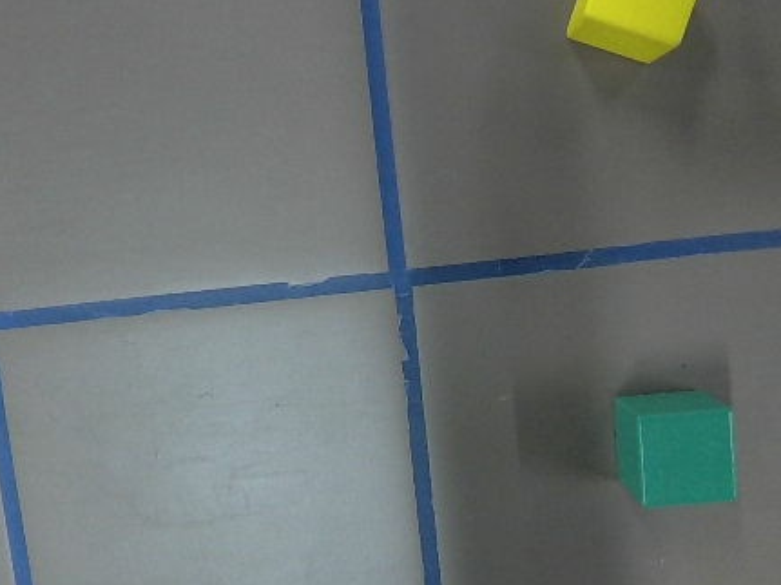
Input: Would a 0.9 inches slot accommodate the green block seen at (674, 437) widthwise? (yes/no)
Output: no
